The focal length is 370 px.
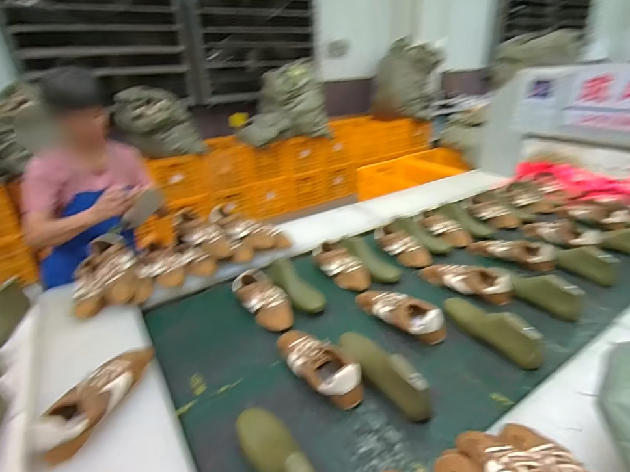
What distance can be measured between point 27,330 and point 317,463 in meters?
0.822

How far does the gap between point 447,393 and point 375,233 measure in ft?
2.378

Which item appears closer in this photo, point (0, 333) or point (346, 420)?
point (346, 420)

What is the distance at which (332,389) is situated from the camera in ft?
2.515

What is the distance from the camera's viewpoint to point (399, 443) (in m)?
0.713

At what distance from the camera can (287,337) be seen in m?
0.964

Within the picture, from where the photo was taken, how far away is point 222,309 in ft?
3.826

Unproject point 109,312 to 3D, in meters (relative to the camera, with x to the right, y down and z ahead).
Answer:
(-0.571, 0.213, 1.017)

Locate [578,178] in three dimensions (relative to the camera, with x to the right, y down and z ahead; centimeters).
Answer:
(133.5, -29.2, 185.4)

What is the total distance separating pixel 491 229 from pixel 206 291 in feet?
3.863

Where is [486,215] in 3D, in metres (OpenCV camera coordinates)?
(0.749, -0.090, 1.598)

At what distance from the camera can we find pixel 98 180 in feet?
4.293

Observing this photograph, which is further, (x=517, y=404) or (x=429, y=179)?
(x=429, y=179)

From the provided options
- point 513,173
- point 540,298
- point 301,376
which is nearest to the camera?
point 301,376

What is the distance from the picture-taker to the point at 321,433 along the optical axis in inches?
28.27

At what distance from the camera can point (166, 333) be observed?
1.057 metres

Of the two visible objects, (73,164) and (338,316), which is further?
(73,164)

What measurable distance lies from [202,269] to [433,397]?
0.807m

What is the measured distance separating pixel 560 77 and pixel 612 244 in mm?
1001

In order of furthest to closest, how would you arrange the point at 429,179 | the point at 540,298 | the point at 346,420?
1. the point at 429,179
2. the point at 540,298
3. the point at 346,420

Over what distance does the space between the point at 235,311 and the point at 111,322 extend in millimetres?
345

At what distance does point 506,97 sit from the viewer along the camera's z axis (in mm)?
1909

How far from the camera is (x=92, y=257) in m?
1.130
